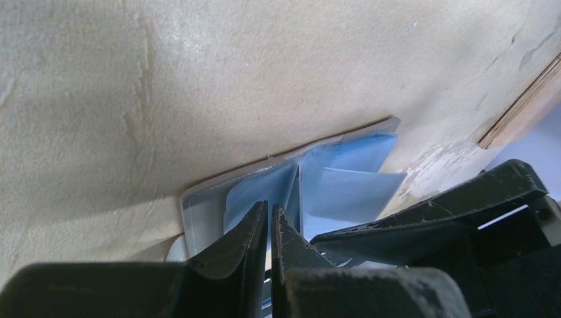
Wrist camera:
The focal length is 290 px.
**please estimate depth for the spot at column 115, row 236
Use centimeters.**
13.1

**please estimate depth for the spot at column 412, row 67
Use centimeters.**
17.6

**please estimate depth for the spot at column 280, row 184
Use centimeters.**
16.7

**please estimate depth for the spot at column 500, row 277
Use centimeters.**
14.4

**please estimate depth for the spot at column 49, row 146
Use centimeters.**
8.8

